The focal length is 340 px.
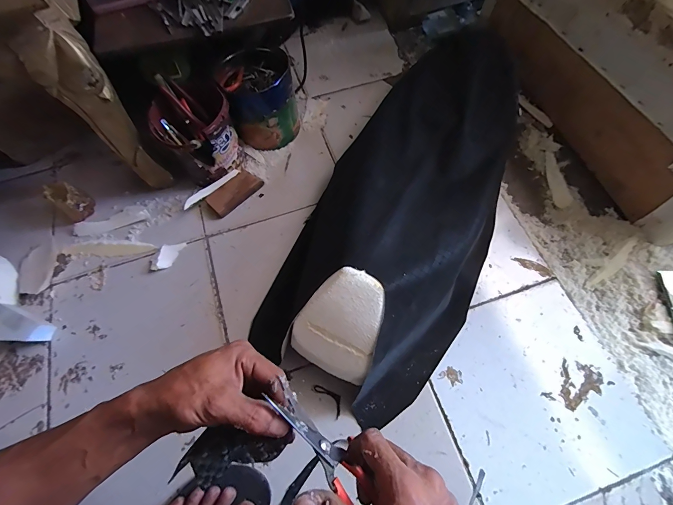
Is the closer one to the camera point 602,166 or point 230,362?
point 230,362

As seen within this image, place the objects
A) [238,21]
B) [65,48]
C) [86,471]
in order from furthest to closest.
[238,21]
[65,48]
[86,471]

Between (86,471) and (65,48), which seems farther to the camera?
(65,48)

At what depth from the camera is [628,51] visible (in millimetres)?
566

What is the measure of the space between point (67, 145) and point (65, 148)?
0.038 feet

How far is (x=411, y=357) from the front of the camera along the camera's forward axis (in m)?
0.545

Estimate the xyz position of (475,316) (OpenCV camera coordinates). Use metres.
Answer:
(0.240, 0.111, 0.580)

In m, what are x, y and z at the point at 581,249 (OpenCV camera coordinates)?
(0.460, -0.006, 0.632)

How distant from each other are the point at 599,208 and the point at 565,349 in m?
0.305

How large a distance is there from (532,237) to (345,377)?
45.3 cm

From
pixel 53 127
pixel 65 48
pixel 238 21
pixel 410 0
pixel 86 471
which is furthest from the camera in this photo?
pixel 410 0

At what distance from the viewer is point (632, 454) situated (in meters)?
0.487

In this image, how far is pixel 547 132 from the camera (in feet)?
2.461

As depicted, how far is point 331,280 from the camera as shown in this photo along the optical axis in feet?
1.502

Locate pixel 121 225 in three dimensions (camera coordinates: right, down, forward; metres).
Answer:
(-0.422, -0.054, 0.659)

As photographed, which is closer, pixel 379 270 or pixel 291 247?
pixel 379 270

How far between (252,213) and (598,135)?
70.5 cm

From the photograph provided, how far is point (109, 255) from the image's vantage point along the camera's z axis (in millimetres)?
636

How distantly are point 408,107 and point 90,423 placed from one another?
63.4 centimetres

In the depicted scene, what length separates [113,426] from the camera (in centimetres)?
28.8

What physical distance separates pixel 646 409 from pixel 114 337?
0.862 metres

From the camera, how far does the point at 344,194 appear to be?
1.858ft

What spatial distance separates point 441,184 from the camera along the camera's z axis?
0.563m
